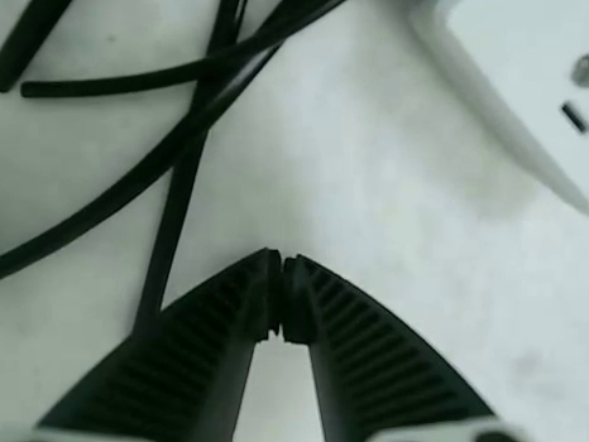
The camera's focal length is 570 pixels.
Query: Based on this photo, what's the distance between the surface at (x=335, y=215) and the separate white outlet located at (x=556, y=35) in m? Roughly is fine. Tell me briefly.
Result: They're about 0.06 meters apart.
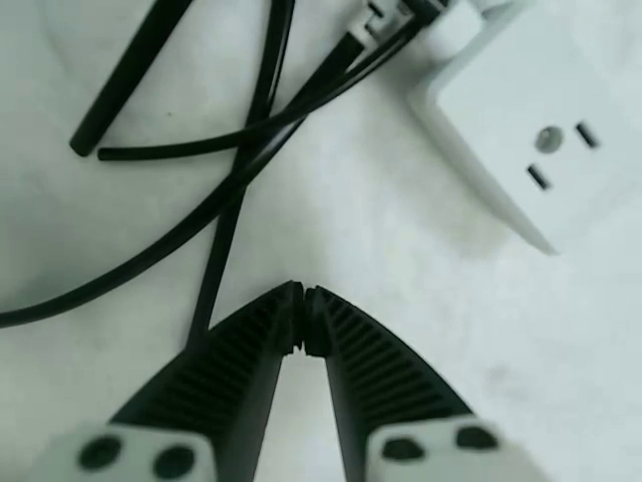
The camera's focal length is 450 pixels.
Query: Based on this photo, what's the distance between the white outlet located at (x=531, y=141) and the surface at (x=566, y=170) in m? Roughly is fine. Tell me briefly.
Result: They're about 0.01 meters apart.
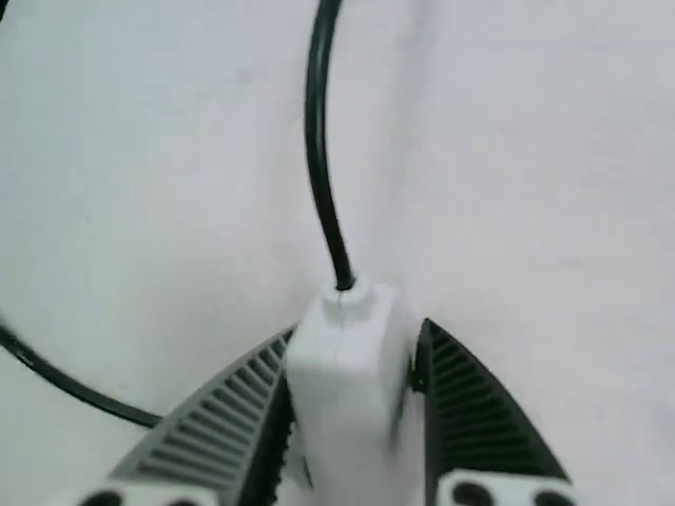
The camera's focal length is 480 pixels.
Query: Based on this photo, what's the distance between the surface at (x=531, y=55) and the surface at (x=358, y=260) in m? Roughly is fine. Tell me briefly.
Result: They're about 0.07 meters apart.
